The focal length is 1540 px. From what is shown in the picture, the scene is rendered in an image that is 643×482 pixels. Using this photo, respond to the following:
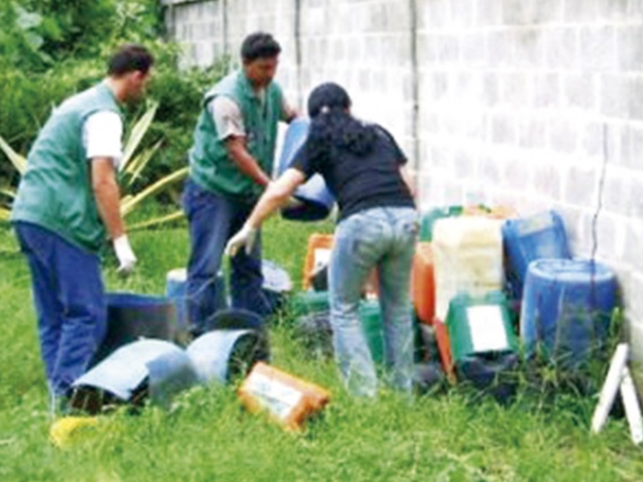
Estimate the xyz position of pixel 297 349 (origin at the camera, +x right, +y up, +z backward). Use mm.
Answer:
(-135, -624, -8844)

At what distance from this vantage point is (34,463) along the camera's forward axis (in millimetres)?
6195

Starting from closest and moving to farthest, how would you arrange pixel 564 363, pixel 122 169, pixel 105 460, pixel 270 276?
pixel 105 460
pixel 564 363
pixel 270 276
pixel 122 169

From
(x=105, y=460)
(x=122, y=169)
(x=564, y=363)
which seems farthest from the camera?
(x=122, y=169)

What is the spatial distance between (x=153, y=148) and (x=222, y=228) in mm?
4856

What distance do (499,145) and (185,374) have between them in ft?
9.60

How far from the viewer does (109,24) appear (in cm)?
1704

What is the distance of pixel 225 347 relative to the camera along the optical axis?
24.7ft

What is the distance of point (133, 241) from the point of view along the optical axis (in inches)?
480

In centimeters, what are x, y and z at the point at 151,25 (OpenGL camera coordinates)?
(-199, 252, -1799)

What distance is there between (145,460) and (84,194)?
1823 millimetres

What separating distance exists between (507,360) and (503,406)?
0.29 meters

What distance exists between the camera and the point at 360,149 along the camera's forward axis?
7695 mm

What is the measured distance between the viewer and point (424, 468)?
6.26 meters

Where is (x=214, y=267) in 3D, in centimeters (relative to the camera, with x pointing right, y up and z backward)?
(-64, -16, -919)

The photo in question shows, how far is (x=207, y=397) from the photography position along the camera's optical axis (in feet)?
23.1

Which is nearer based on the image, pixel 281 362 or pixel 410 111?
pixel 281 362

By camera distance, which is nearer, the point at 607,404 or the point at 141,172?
the point at 607,404

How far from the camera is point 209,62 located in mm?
16519

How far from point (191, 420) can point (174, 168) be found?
763 centimetres

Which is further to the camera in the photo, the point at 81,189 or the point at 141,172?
the point at 141,172

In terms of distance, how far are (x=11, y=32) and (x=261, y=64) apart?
724 centimetres

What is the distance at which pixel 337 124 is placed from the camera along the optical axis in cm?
771
